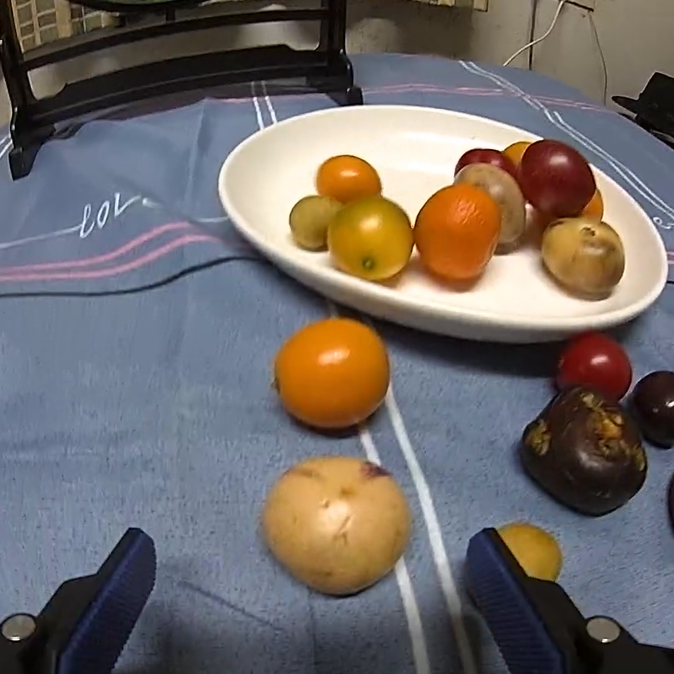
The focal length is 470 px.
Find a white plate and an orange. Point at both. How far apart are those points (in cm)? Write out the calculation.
White plate: pixel (413, 145), depth: about 30.2 cm
Orange: pixel (332, 371), depth: about 14.7 cm
Difference in the image plane: about 19.2 cm
Depth difference = 30.2 - 14.7 = 15.5 cm
Straight-line distance = sqrt(difference in the image plane^2 + depth difference^2) = sqrt(19.2^2 + 15.5^2) = 24.7 cm
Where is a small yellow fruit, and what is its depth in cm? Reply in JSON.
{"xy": [532, 548], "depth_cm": 11.6}
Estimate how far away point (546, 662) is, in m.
0.07
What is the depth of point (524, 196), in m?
0.21
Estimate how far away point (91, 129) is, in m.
0.39
